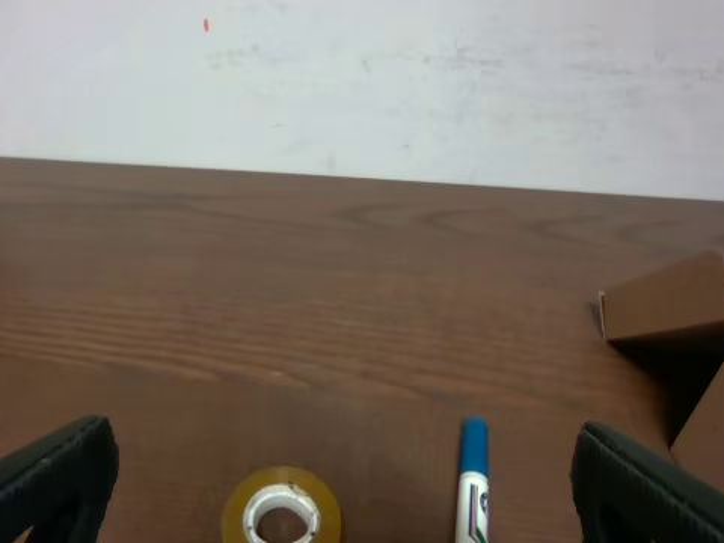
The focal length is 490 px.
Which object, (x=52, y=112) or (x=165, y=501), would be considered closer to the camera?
(x=165, y=501)

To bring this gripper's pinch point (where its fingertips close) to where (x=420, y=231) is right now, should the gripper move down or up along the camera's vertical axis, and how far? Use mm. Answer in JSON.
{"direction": "up", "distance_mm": 74}

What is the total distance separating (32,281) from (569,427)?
1.394 feet

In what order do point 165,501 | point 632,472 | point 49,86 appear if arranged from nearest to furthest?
point 632,472
point 165,501
point 49,86

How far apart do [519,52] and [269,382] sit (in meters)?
0.419

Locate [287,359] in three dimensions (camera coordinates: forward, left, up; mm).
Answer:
(339, 52, -61)

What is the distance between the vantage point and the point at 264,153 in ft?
1.935

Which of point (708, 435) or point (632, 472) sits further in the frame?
point (708, 435)

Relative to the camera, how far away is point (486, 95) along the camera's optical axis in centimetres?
53.6

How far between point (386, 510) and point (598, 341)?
8.45 inches

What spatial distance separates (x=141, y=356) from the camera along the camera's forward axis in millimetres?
333

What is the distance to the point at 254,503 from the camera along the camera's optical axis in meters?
0.231

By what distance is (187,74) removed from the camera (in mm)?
546

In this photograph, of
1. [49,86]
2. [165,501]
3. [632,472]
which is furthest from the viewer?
[49,86]

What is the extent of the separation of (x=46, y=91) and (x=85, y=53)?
0.077 m

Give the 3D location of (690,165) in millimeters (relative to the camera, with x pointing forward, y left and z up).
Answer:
(564, -369, 120)

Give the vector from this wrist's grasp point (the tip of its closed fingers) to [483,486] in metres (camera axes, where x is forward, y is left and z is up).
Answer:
(0.154, -0.066, -0.075)

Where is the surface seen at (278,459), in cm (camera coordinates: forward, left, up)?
(27.2, 4.7, -10.5)

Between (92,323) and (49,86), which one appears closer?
(92,323)

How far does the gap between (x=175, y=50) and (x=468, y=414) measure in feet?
1.598

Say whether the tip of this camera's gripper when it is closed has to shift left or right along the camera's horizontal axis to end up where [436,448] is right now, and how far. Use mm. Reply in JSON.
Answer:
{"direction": "right", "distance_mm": 48}

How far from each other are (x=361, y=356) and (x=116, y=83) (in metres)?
0.453

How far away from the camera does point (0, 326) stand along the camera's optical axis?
35.0 centimetres

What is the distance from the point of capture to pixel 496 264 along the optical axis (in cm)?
45.4

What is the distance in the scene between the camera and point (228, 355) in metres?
0.339

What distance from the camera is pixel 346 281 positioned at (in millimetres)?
420

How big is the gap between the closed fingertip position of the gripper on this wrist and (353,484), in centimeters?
18.5
